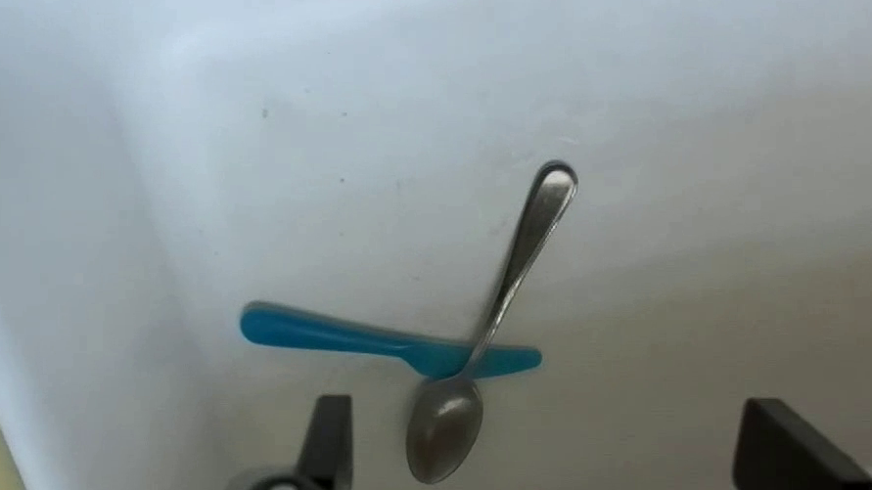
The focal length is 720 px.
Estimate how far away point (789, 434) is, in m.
0.14
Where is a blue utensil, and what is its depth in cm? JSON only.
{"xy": [280, 327], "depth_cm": 40.1}
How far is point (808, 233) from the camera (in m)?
0.41
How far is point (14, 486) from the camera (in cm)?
26.1
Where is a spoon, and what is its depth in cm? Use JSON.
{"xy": [445, 420], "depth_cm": 42.3}
